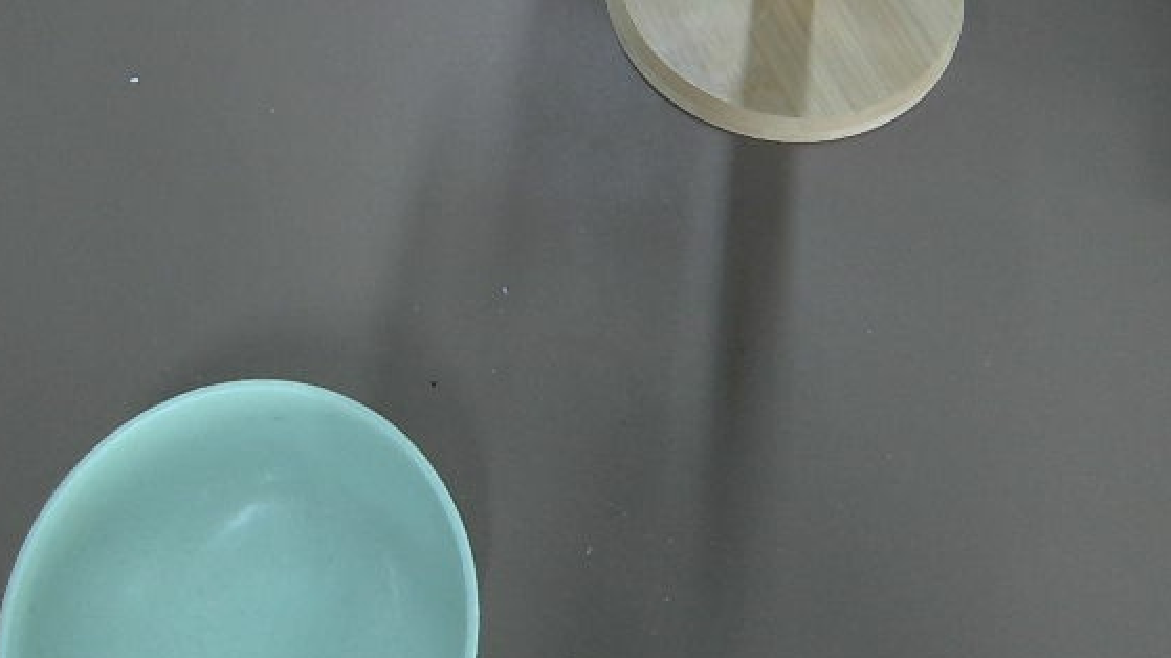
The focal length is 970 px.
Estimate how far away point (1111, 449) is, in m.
0.339
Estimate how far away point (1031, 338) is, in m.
0.356
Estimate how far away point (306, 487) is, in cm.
32.4
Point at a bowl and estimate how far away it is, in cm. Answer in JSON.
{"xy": [254, 543], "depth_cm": 32.5}
